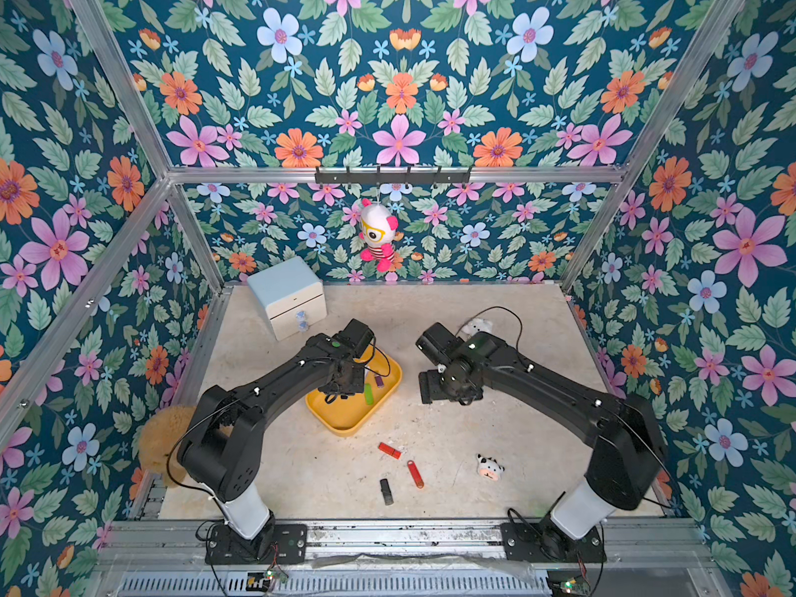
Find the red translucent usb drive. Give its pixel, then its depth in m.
(416, 475), 0.844 m
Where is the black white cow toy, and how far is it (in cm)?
(489, 467), 82.9 cm
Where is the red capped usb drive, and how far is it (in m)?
(397, 454), 0.872 m
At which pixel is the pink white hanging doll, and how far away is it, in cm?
(380, 233), 99.0 cm
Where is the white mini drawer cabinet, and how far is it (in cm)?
(285, 288), 100.2 cm
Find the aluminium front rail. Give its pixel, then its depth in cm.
(403, 557), 73.6 cm
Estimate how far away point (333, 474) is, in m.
0.847
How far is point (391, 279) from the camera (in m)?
1.256
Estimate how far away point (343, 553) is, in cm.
74.1
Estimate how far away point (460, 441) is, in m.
0.901
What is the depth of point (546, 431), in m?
0.915
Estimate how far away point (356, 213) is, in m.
1.068
